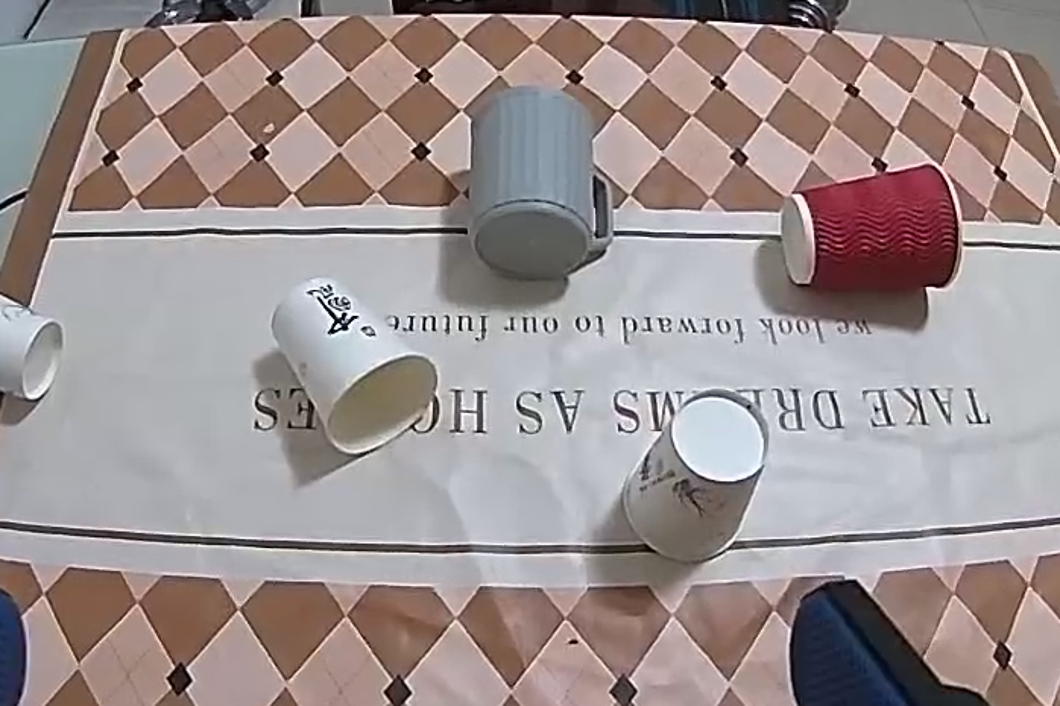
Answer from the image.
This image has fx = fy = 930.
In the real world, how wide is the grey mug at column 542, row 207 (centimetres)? About 8.9 centimetres, judging by the image.
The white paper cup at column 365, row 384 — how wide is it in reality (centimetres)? Looks like 5.9 centimetres.
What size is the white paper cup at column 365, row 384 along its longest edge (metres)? Best guess, 0.105 metres.
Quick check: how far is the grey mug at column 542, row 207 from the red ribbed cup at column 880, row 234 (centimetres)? 22.3 centimetres or so.
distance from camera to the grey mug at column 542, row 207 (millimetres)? It's roughly 552 millimetres from the lens.
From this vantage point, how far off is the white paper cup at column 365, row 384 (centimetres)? Somewhere near 52.0 centimetres.
